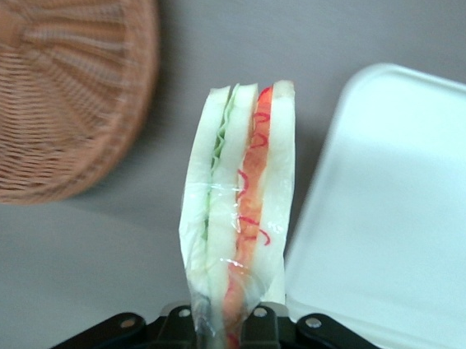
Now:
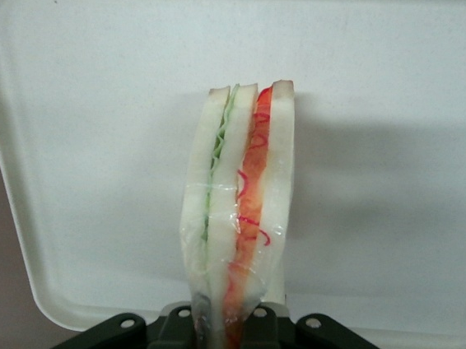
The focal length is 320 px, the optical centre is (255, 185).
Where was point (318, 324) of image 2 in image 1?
on the gripper
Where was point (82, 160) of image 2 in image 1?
[366, 199]
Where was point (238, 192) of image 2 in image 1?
moved
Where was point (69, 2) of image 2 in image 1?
[422, 92]
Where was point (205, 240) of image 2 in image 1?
moved
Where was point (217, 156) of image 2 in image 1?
moved
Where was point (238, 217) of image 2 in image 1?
moved
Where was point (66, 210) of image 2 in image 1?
[331, 230]
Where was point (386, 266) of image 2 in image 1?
out of view
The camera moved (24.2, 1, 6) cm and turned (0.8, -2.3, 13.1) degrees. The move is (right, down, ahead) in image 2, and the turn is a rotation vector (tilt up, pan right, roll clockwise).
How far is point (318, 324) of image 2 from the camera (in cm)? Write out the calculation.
Same point in image 1: it moves with the camera, so can't triangulate
Depth ≈ 10.7 cm
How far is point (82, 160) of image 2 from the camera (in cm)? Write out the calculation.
Same point in image 1: (366, 199)
Lens distortion: small
Corrected for the turn = (366, 199) rotated by (-0.8, 2.3, -13.1) degrees = (381, 176)
Disparity in x = 381 - 82 = 299 px
Pixels from centre = 381 - 255 = 126 px
Depth = (focal length * move right - pixels from centre * move ahead) / disparity = (320 * 24.2 - 126 * 6) / 299 = (7744 - 756) / 299 = 6988 / 299 = 23.4 cm
